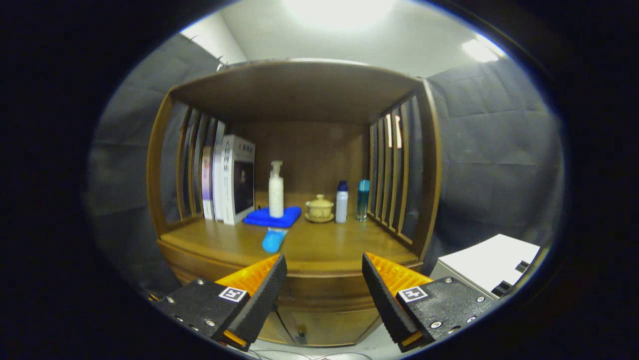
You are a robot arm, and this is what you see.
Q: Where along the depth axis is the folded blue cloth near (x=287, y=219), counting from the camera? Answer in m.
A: 0.415 m.
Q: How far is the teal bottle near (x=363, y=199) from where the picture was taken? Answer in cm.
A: 47.1 cm.
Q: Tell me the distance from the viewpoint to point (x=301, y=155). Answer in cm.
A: 53.8 cm.
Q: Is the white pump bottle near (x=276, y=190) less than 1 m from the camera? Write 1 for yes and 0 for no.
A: 1
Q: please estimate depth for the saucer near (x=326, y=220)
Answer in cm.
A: 44.0 cm.
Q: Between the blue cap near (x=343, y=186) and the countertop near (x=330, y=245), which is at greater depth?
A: The blue cap.
